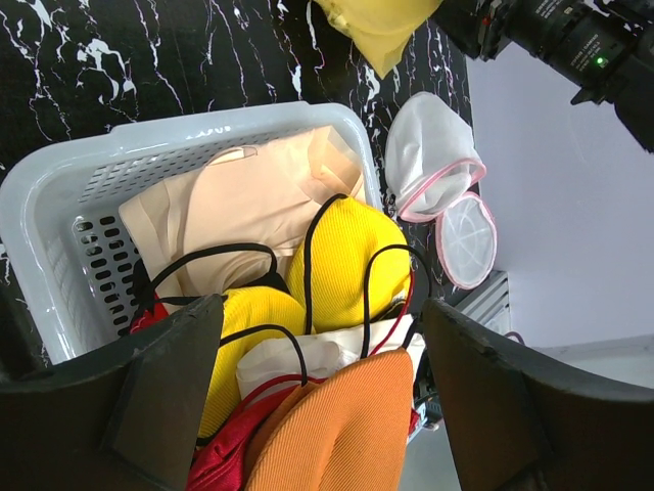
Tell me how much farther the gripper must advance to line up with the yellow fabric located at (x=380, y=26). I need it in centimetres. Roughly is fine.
Looks like 35 cm.
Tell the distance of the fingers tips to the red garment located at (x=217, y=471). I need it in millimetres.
Around 123 mm to the red garment located at (x=217, y=471).
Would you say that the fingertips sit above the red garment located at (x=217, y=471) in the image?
Yes.
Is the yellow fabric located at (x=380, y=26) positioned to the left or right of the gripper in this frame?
right
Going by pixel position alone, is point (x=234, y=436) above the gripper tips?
No.
